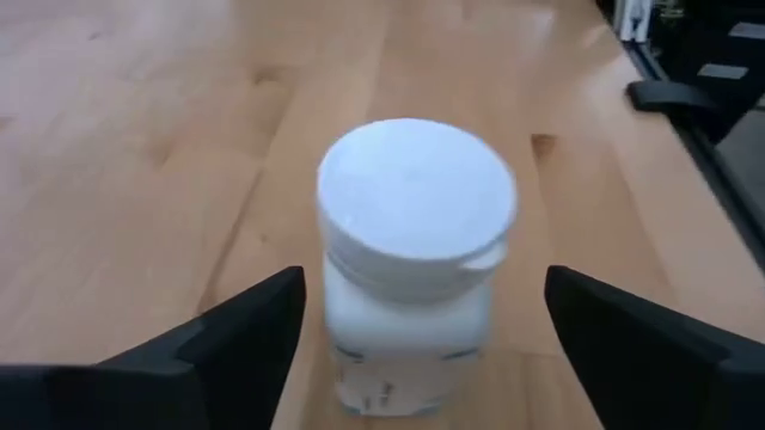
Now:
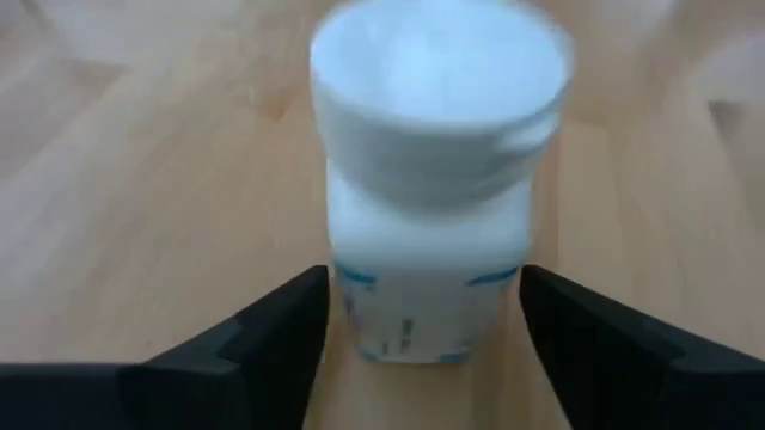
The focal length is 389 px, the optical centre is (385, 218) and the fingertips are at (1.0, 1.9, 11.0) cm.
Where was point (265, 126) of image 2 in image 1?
[152, 167]
